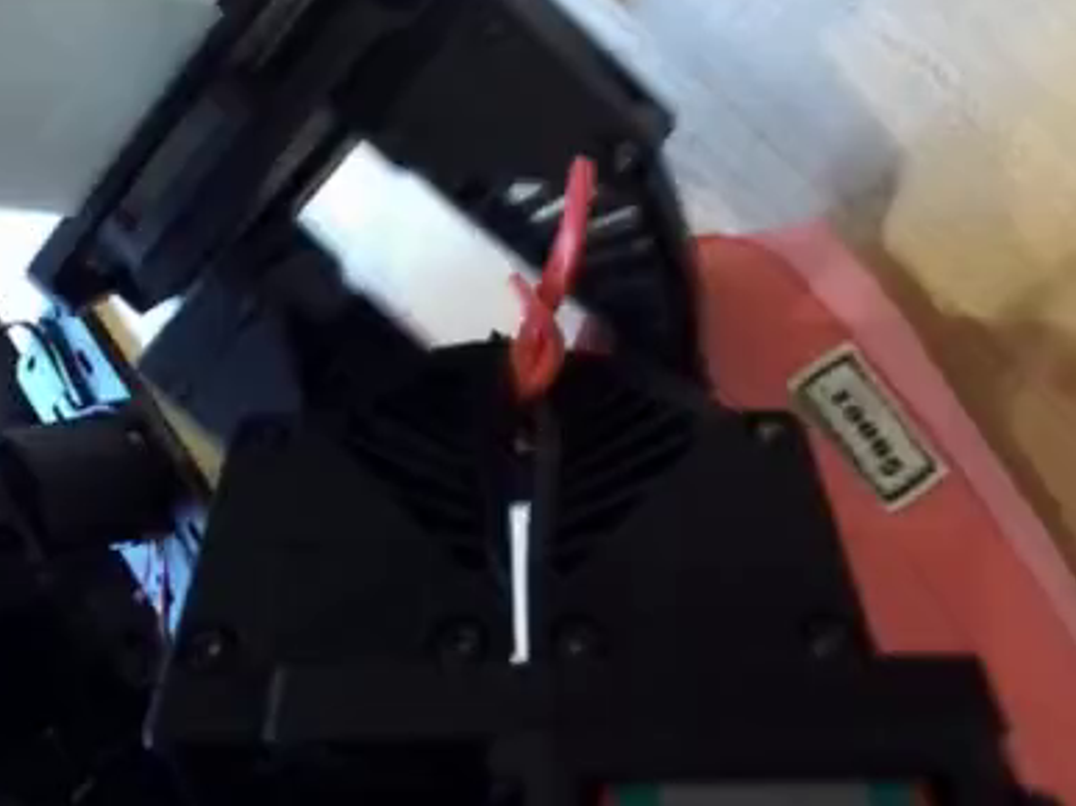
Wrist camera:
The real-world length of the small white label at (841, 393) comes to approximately 37 mm.
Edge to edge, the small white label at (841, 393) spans 16 mm.
